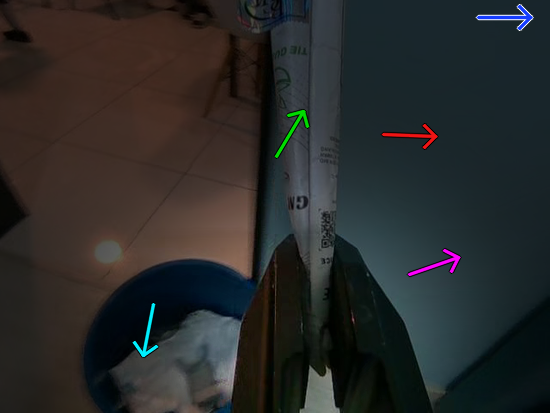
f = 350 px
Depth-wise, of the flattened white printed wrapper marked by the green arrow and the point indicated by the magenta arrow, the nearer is the flattened white printed wrapper marked by the green arrow.
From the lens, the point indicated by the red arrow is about 35.4 centimeters away.
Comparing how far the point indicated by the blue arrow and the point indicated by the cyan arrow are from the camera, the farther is the point indicated by the cyan arrow.
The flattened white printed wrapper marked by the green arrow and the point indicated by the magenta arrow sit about 45.2 centimeters from each other.
